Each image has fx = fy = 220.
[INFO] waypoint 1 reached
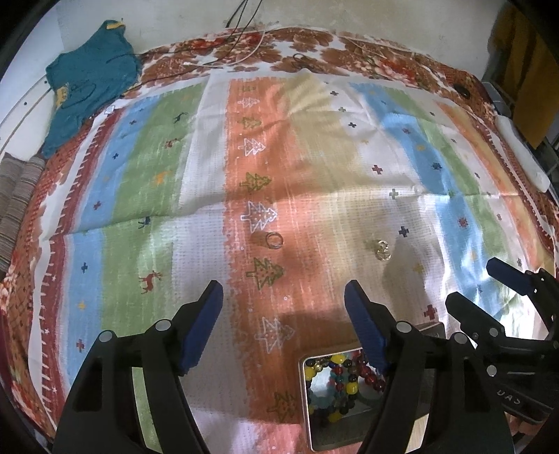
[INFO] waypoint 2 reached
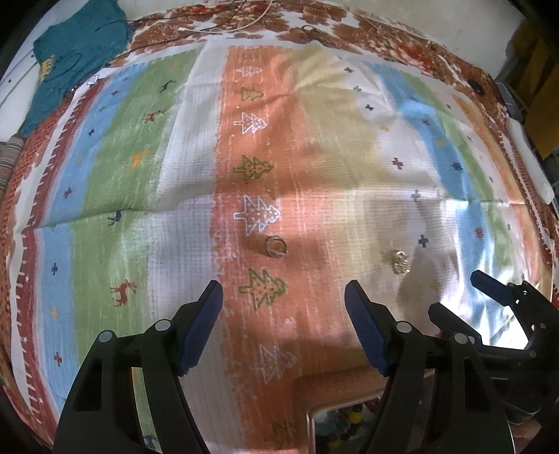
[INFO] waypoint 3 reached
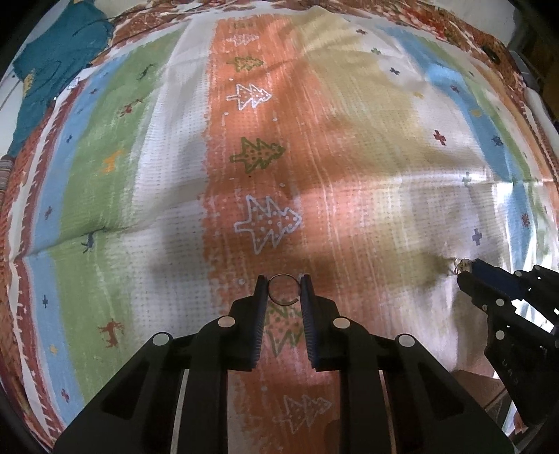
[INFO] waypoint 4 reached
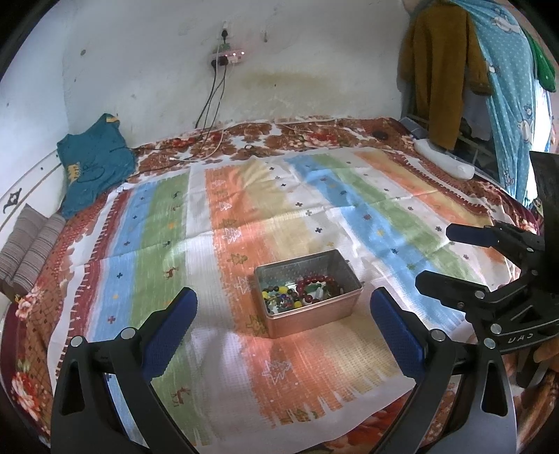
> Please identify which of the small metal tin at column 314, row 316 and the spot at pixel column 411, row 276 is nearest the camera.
the small metal tin at column 314, row 316
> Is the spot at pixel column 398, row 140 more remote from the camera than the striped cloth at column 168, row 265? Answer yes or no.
yes
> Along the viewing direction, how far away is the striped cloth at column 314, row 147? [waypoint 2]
24.1cm
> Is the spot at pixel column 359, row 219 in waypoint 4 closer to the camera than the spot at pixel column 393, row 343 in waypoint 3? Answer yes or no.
no
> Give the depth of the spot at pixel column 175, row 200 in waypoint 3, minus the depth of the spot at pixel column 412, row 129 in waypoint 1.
-24.3cm
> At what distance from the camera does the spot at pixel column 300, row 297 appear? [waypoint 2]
18.6cm
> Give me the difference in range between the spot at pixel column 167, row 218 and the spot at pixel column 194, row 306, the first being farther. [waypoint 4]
40.6cm
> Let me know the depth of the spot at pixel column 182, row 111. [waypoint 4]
89.4cm
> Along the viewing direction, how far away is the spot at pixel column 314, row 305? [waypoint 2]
18.5cm
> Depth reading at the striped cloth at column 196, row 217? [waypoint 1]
24.4cm
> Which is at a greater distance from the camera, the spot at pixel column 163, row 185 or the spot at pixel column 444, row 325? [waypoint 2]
the spot at pixel column 163, row 185
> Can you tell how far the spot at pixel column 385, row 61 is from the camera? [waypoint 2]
39.8cm
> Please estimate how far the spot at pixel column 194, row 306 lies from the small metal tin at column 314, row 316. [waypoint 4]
21.3cm
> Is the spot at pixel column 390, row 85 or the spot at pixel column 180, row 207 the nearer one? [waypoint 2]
the spot at pixel column 180, row 207
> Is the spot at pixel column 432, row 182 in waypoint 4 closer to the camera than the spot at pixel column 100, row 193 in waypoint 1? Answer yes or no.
no
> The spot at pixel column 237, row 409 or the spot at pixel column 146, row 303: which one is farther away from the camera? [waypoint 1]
the spot at pixel column 146, row 303
